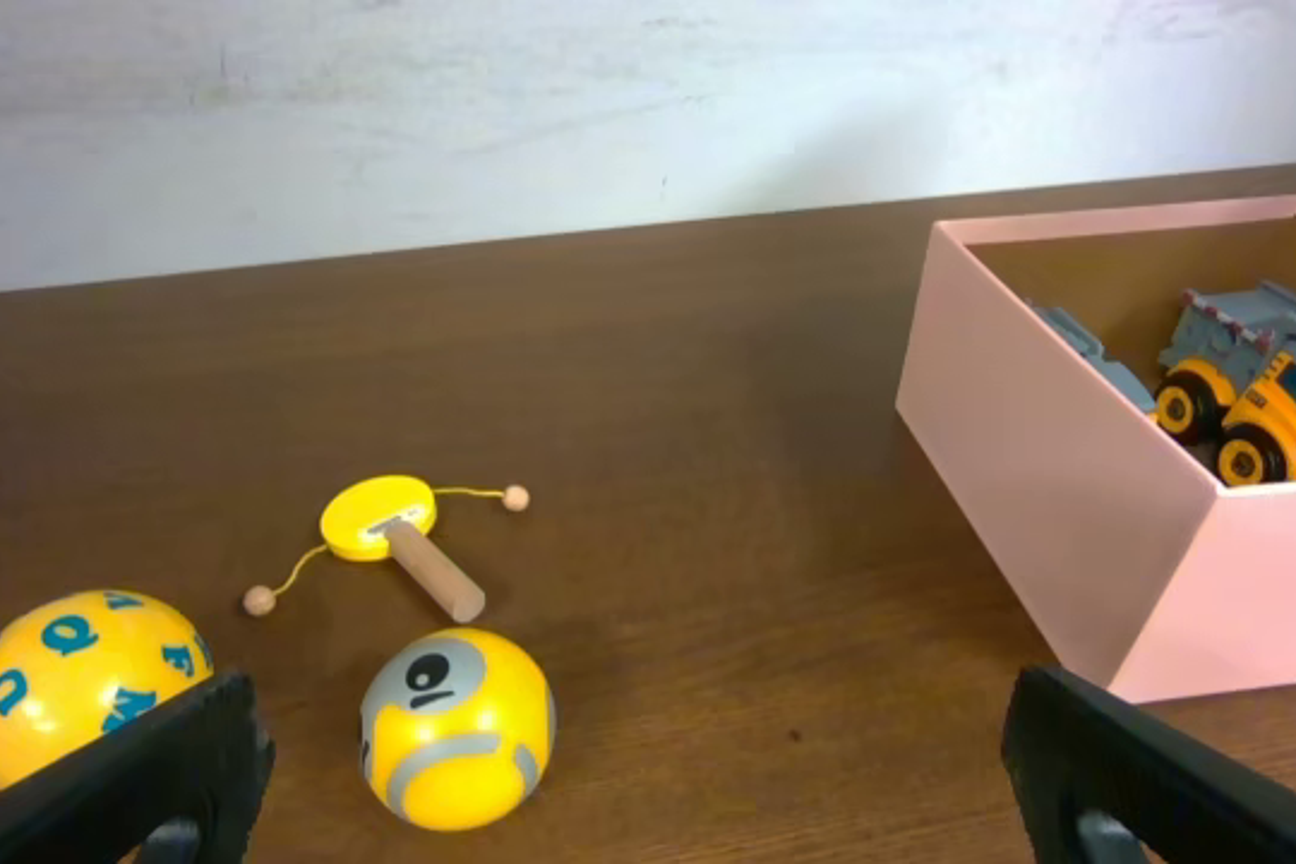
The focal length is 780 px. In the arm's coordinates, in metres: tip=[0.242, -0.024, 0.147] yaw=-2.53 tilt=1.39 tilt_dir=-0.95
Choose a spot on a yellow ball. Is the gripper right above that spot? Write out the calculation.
Yellow ball: at (99, 656)
Going straight down, the gripper lands: below the image
Error right in the image ≈ -0.160 m
Error up in the image ≈ 0.084 m
Image right, in the arm's axes = (cos(yaw), sin(yaw)) = (cos(-2.53), sin(-2.53)) = (-0.819, -0.574)
Image up, in the arm's axes = (-sin(yaw), cos(yaw)) = (0.574, -0.819)
Move = error right × image right + error up × image up = -0.160 × (-0.819, -0.574) + 0.084 × (0.574, -0.819) = (0.179, 0.023) m
Goal = tip + move = (0.242, -0.024) + (0.179, 0.023) = (0.421, -0.001) m
Length of the move = √(0.179² + 0.023²) = 0.180 m
Lined up (within 0.02 m)? 0.180 ≥ 0.02, so no
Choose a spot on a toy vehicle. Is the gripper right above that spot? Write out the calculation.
Toy vehicle: at (1282, 385)
Going straight down, the gripper lands: below the image
Error right in the image ≈ 0.266 m
Error up in the image ≈ 0.218 m
Image right, in the arm's axes = (cos(yaw), sin(yaw)) = (cos(-2.53), sin(-2.53)) = (-0.819, -0.574)
Image up, in the arm's axes = (-sin(yaw), cos(yaw)) = (0.574, -0.819)
Move = error right × image right + error up × image up = 0.266 × (-0.819, -0.574) + 0.218 × (0.574, -0.819) = (-0.093, -0.331) m
Goal = tip + move = (0.242, -0.024) + (-0.093, -0.331) = (0.149, -0.355) m
Length of the move = √((-0.093)² + (-0.331)²) = 0.344 m
Lined up (within 0.02 m)? 0.344 ≥ 0.02, so no
